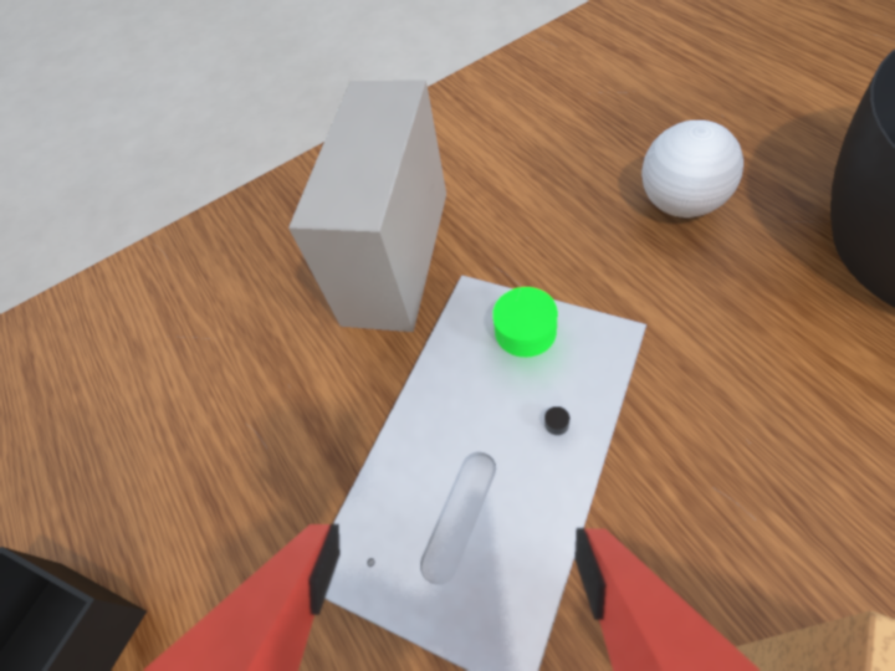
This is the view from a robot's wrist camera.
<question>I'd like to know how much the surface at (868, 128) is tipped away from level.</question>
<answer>90 degrees</answer>
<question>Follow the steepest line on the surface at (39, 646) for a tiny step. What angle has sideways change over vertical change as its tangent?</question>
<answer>90 degrees</answer>
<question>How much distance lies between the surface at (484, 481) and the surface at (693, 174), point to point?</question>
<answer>8.2 inches</answer>
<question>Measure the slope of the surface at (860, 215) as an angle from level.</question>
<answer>81 degrees</answer>
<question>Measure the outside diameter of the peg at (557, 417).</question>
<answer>0.5 inches</answer>
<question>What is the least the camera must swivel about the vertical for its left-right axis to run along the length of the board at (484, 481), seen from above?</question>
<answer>66 degrees</answer>
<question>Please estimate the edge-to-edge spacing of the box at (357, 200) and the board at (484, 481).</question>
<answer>0.7 inches</answer>
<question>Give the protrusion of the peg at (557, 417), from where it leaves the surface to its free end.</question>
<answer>0.3 inches</answer>
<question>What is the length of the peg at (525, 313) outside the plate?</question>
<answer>0.7 inches</answer>
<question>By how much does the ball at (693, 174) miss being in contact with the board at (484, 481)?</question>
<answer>3.2 inches</answer>
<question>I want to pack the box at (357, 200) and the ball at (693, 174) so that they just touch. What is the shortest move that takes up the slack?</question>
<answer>5.1 inches</answer>
